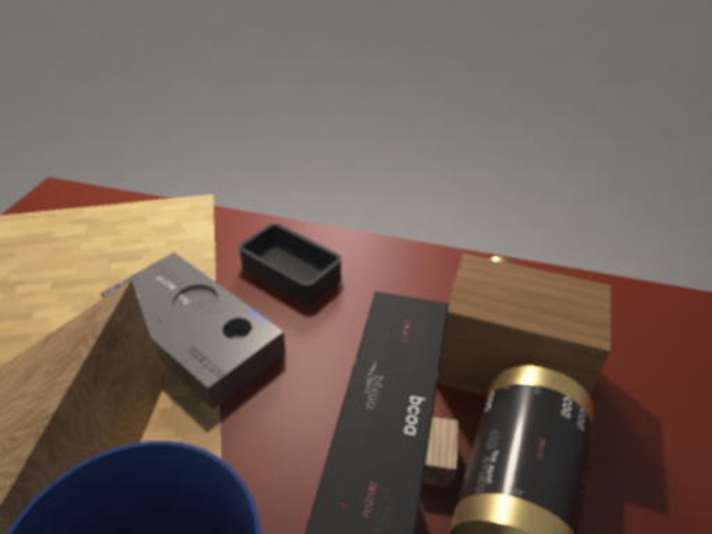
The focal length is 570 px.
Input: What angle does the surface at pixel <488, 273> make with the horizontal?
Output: around 0 deg
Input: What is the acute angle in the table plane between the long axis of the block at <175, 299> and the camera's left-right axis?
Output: around 42 deg
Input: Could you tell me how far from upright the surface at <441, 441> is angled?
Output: around 90 deg
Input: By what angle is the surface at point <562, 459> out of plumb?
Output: around 64 deg
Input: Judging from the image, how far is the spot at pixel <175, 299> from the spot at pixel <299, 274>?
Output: around 112 millimeters
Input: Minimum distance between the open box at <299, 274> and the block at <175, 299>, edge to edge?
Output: around 43 millimeters
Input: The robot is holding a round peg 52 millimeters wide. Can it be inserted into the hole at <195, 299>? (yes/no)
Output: no
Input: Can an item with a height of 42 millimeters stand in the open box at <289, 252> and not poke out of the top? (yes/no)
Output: no
